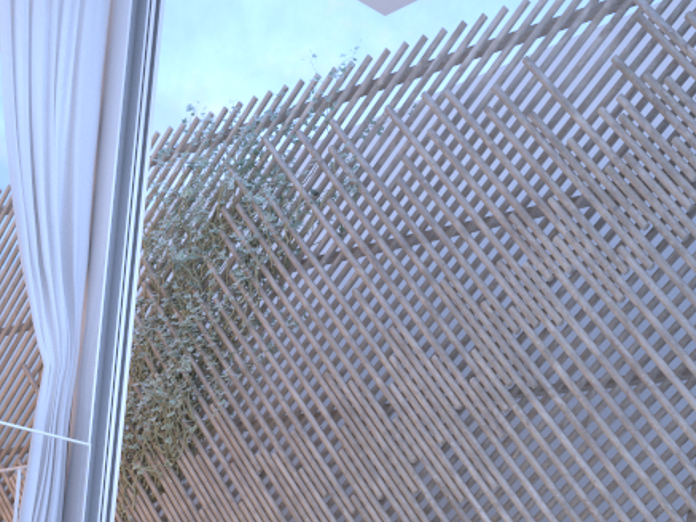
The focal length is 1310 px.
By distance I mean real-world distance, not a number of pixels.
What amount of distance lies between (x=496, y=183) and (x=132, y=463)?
7.94 feet

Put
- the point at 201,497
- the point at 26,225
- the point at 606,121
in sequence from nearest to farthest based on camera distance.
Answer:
1. the point at 26,225
2. the point at 606,121
3. the point at 201,497

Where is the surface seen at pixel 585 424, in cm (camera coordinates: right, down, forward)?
(104, 66, 616)

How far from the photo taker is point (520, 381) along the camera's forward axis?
637 centimetres

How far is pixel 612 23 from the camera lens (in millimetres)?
6765

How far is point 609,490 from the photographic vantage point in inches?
235

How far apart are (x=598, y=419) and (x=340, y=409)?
4.76 ft

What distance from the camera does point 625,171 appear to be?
21.0 feet

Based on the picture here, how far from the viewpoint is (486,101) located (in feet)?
23.3

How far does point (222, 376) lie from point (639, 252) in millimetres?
2289

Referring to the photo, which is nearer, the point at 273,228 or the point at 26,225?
the point at 26,225

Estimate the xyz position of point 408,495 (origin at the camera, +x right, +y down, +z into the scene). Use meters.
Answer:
(0.32, 1.02, 6.56)

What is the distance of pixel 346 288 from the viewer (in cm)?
732

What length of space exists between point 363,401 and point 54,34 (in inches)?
86.8

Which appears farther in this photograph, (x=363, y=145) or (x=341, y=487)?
(x=363, y=145)

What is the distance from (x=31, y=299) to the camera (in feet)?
17.9

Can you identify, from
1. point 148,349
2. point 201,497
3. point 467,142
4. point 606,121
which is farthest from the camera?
point 148,349

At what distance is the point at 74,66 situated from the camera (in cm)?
585

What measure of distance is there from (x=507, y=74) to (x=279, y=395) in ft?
5.64

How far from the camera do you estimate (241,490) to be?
23.9 feet

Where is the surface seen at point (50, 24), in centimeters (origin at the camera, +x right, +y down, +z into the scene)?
(-113, -83, 577)

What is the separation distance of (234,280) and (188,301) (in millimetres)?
372

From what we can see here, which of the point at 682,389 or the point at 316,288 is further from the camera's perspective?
the point at 316,288
